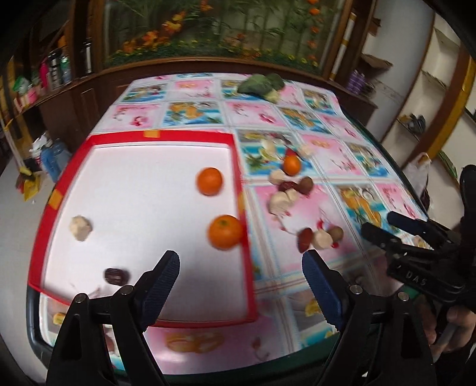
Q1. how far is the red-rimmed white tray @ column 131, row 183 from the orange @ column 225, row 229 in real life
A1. They're about 15.1 centimeters apart.

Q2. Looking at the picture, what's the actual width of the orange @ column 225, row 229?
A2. It's about 3.4 centimeters across.

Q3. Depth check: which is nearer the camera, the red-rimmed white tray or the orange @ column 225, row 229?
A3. The orange is nearer the lens.

